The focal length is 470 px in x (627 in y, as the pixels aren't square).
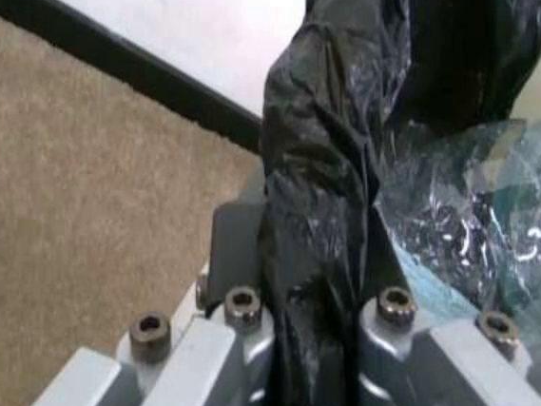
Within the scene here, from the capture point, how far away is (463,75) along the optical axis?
15.8 cm

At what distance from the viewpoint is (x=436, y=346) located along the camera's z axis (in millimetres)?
79

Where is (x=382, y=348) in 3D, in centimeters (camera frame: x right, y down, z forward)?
(2.1, 2.0, 8.9)

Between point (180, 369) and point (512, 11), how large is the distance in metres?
0.128

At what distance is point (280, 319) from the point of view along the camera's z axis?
0.307 ft

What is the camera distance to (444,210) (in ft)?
0.515

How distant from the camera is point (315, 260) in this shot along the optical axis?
9.7 centimetres

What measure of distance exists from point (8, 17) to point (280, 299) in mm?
566

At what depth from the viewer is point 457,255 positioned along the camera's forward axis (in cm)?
15.5

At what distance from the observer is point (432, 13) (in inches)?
5.67

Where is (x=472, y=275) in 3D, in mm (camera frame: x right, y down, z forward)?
(65, 17, 153)

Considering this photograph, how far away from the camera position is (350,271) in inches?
3.93

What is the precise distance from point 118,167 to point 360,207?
20.09 inches

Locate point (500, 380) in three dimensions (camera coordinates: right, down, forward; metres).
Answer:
(0.035, 0.020, 0.072)

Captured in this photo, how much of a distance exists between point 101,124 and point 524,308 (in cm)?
52.0

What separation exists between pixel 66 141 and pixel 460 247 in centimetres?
48.8

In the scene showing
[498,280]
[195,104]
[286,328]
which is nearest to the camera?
[286,328]

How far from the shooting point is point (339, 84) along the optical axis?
0.353ft

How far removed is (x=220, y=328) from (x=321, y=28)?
0.196 feet

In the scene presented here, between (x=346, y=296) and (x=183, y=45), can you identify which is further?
(x=183, y=45)

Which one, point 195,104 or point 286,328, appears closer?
point 286,328

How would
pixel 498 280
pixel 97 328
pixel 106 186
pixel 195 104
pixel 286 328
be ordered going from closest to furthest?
pixel 286 328 → pixel 498 280 → pixel 97 328 → pixel 106 186 → pixel 195 104

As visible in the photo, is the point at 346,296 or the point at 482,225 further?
the point at 482,225
